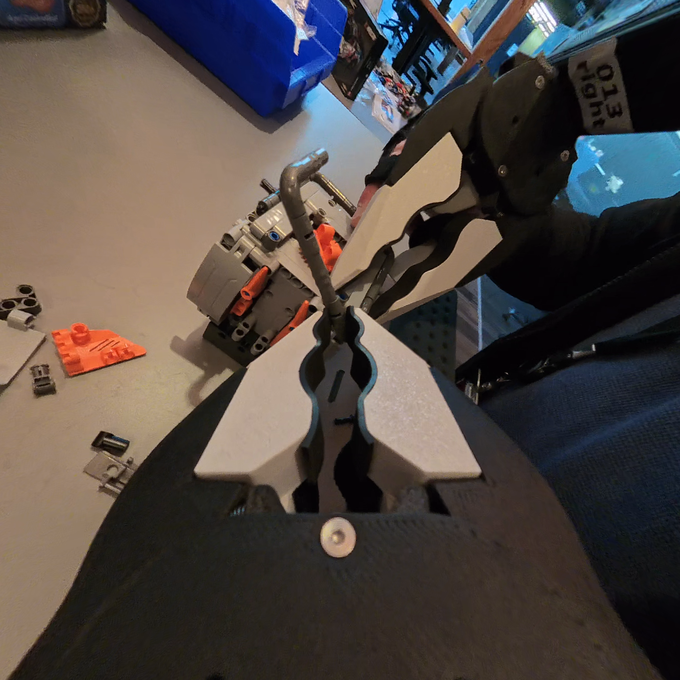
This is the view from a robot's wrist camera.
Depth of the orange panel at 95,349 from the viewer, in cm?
17.2 centimeters
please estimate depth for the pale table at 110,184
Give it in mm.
222 millimeters
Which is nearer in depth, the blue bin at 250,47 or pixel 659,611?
pixel 659,611
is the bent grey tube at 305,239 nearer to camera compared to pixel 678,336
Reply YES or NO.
YES
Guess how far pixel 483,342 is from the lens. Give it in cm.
249.3 centimeters
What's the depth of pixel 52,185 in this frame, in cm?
19.9 centimeters
